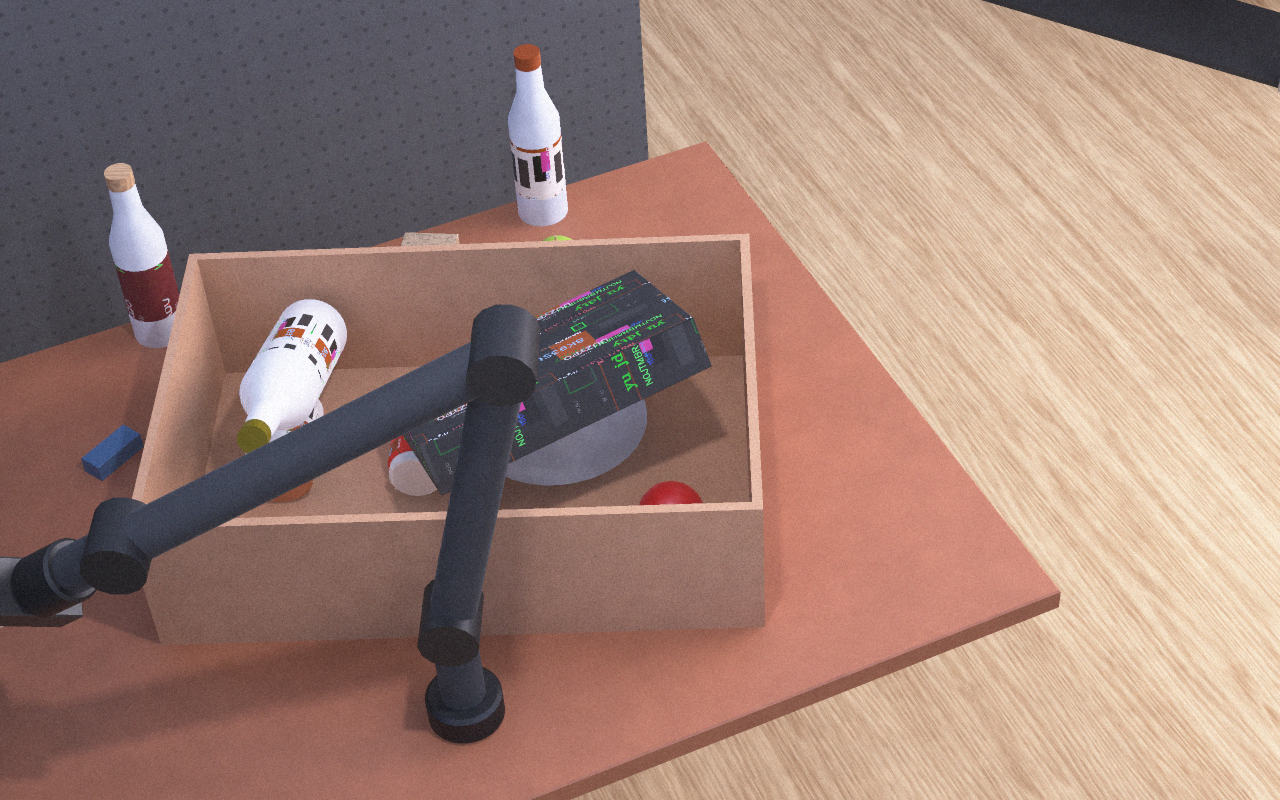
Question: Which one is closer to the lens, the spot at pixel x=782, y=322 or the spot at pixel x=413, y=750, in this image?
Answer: The spot at pixel x=413, y=750

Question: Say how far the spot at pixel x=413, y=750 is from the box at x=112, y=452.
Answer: 0.53 meters

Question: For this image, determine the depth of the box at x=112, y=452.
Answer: 2.34 meters

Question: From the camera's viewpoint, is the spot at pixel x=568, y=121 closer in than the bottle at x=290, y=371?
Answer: Nope

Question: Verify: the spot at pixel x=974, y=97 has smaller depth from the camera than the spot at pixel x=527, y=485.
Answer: Nope

